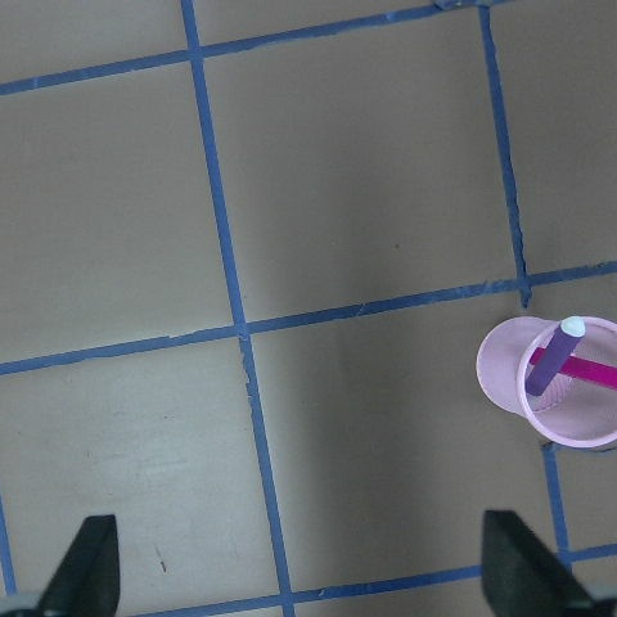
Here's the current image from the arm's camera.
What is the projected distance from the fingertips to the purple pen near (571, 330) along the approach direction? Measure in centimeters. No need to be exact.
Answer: 24 centimeters
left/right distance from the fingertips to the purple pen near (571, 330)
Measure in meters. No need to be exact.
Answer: 0.20 meters to the right
